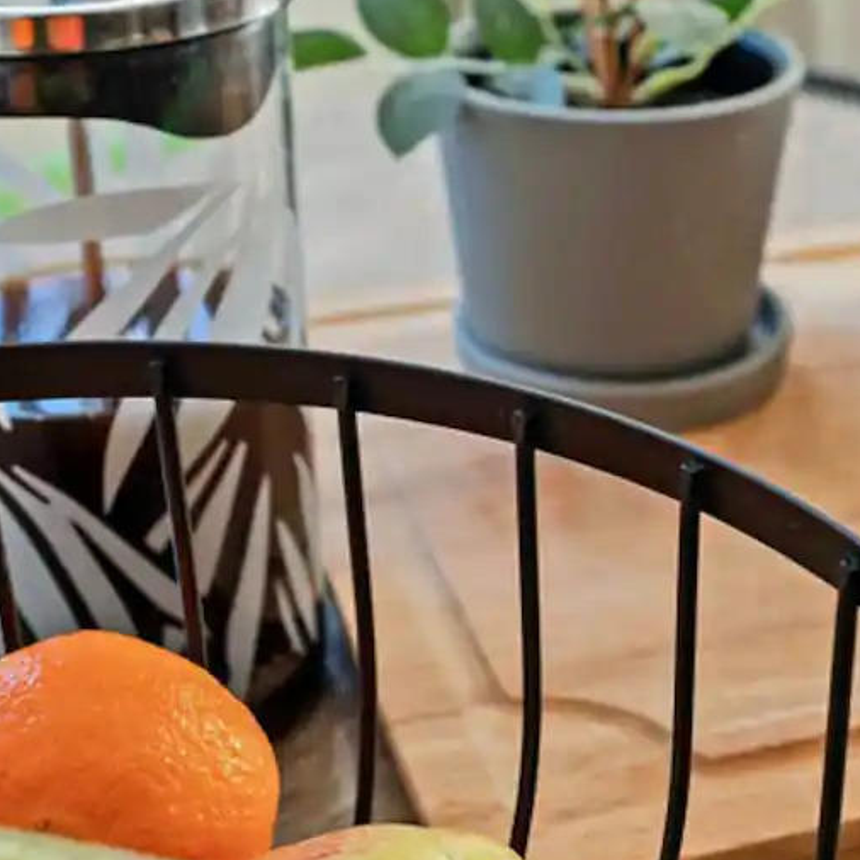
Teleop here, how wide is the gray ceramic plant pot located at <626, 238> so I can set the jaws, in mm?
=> 111 mm
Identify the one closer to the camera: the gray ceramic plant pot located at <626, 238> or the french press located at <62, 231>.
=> The french press
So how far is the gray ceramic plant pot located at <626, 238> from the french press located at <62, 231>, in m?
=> 0.187 m
